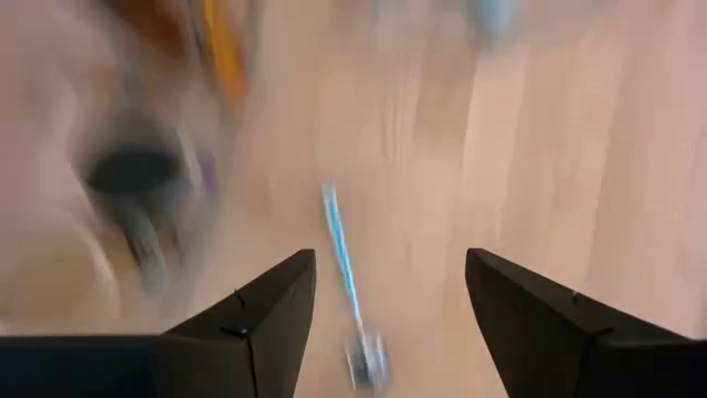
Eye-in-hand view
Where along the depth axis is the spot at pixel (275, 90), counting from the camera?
roughly 29.1cm
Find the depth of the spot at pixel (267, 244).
roughly 29.2cm
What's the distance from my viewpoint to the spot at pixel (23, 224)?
roughly 26.6cm
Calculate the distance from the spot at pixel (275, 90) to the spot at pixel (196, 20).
roughly 8.2cm
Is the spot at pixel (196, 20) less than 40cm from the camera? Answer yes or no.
yes
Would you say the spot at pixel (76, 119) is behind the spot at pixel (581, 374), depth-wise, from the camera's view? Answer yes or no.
yes
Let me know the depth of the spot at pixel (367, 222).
roughly 30.2cm
